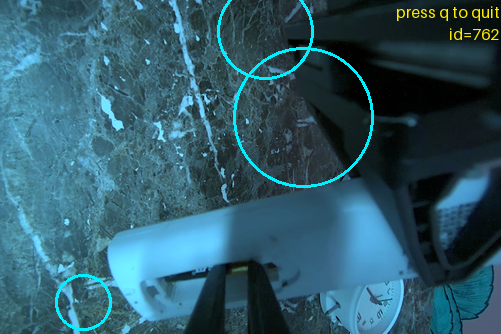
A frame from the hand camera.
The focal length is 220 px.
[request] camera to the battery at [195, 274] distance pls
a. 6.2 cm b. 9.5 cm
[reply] b. 9.5 cm
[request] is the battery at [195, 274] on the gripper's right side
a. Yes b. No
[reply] b. No
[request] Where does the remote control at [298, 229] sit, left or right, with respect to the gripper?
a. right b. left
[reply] a. right
